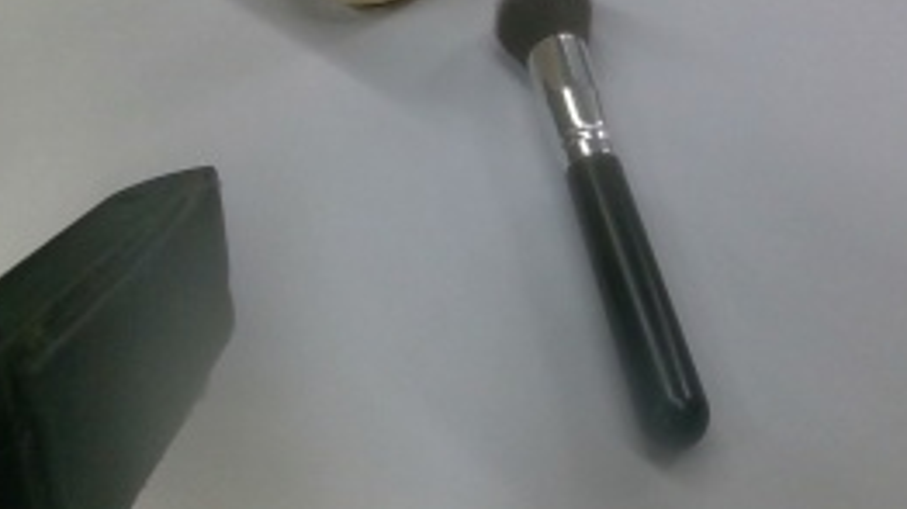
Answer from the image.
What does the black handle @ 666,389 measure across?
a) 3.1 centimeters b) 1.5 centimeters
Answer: b) 1.5 centimeters
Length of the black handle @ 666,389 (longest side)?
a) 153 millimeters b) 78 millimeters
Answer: b) 78 millimeters
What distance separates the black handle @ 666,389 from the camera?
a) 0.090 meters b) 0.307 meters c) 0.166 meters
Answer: c) 0.166 meters
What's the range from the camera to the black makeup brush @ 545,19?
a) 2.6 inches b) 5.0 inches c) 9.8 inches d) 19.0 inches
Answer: c) 9.8 inches
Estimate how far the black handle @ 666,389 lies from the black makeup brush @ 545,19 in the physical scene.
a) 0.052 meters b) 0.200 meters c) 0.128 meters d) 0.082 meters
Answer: c) 0.128 meters
